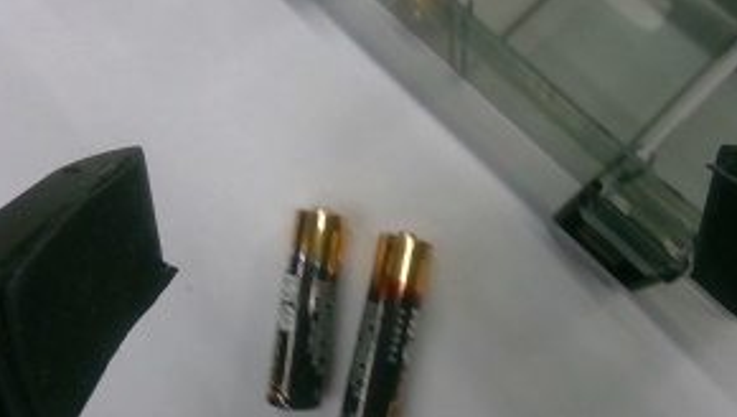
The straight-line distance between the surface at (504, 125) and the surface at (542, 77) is 4.1cm.
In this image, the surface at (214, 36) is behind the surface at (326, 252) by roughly 2.5cm.
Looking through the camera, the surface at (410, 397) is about 14.3cm away.
